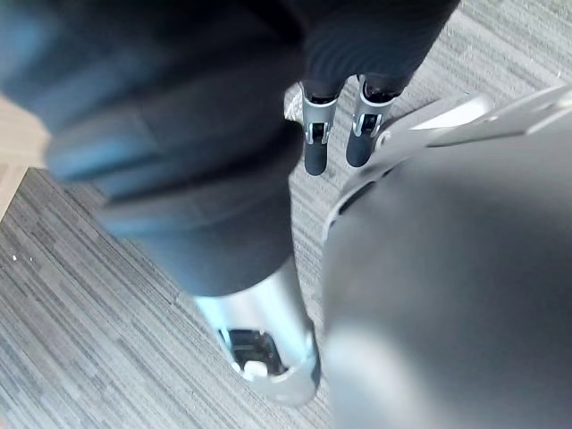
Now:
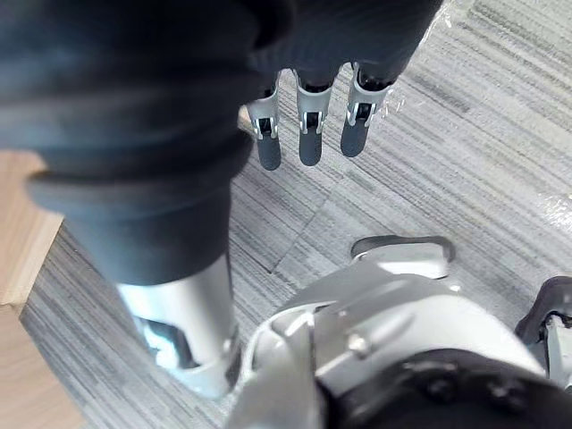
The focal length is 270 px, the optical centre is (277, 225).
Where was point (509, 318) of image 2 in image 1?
hidden
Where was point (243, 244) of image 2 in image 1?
[147, 275]
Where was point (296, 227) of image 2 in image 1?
hidden
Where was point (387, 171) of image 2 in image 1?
hidden
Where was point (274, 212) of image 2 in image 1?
hidden
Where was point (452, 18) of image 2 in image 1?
hidden
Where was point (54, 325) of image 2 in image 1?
out of view
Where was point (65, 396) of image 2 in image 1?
out of view
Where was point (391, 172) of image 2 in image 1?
hidden
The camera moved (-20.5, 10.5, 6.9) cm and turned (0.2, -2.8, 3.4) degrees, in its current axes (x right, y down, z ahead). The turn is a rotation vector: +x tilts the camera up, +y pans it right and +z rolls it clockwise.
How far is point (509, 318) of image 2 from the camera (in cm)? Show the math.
Same point in image 1: hidden, so can't triangulate
Depth by eye ≈ 47.9 cm
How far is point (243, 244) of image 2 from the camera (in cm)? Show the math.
Same point in image 1: (147, 275)
Lens distortion: small
With the camera's turn undone = (147, 275) rotated by (-0.2, 2.8, -3.4) degrees = (166, 282)
Parallax in x = 166 − 243 = -77 px
Pixels from centre = 166 − 277 = -111 px
Depth = (focal length × move right − pixels from centre × move ahead) ÷ parallax = (270 × (-20.5) − (-111) × 6.9) ÷ (-77) = (-5535 − (-765.9)) ÷ (-77) = -4769.1 ÷ (-77) = 61.9 cm
